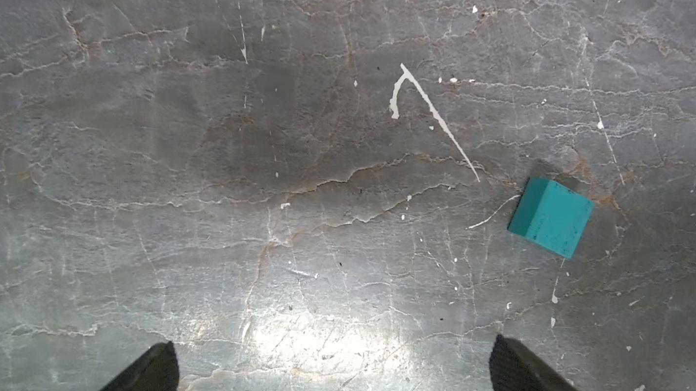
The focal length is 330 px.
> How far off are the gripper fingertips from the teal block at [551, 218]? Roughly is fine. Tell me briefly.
approx 133 millimeters
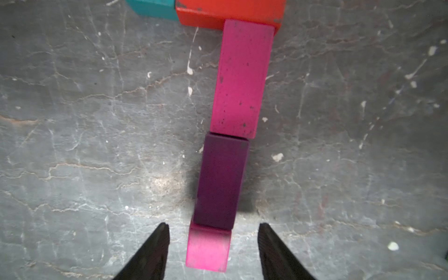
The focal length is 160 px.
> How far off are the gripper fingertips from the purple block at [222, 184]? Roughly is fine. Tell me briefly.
approx 25 millimeters
